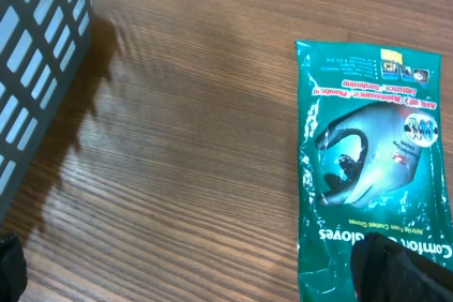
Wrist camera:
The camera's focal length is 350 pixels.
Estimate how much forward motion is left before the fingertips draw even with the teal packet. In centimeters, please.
The teal packet: 18.9 centimetres.

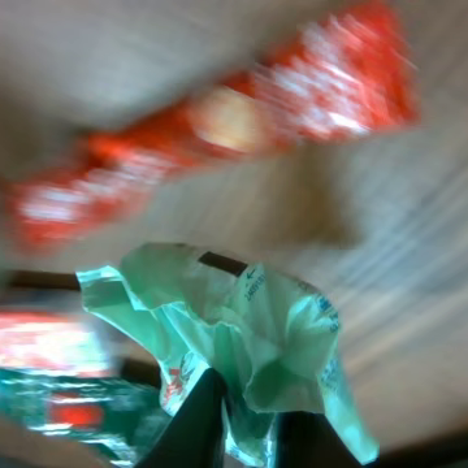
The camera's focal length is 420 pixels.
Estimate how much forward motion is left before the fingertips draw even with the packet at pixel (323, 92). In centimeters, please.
The packet at pixel (323, 92): 5.5 centimetres.

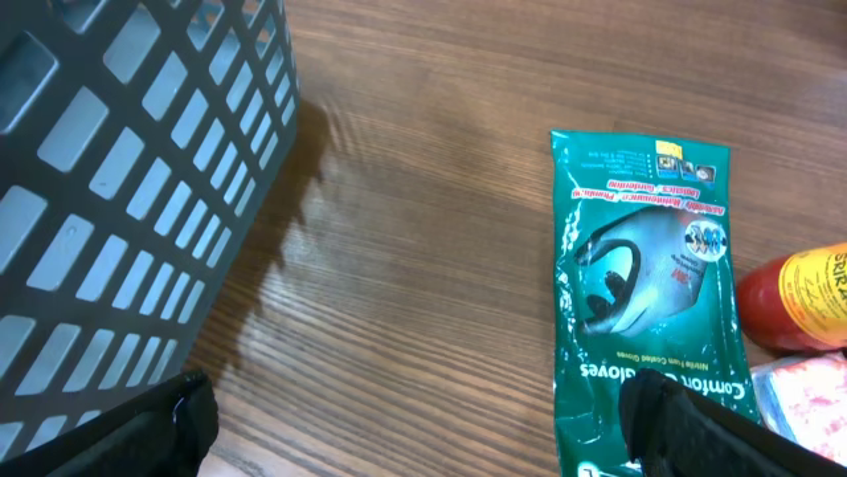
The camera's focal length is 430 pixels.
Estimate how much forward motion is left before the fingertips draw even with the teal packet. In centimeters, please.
The teal packet: 18.4 centimetres.

